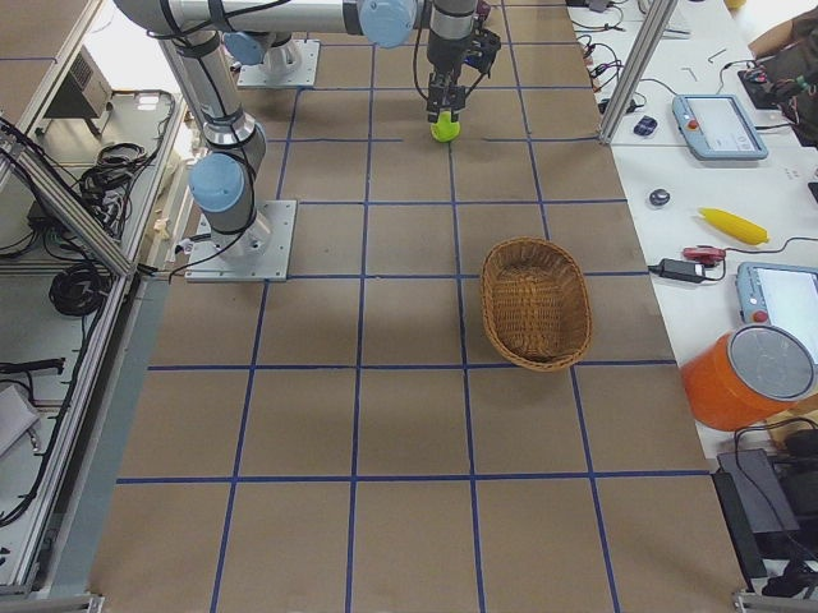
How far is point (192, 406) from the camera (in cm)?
102.0
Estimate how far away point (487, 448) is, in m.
0.974
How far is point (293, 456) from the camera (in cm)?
97.1
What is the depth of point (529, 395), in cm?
102.7
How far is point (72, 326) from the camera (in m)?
1.856
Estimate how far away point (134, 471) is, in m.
0.953
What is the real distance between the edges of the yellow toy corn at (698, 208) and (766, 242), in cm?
18.9
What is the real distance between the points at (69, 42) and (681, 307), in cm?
214.4
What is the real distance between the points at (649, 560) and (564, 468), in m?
0.209
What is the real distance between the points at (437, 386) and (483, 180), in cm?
62.7
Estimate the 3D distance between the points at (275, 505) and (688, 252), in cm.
121.4
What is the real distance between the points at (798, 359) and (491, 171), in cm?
83.5
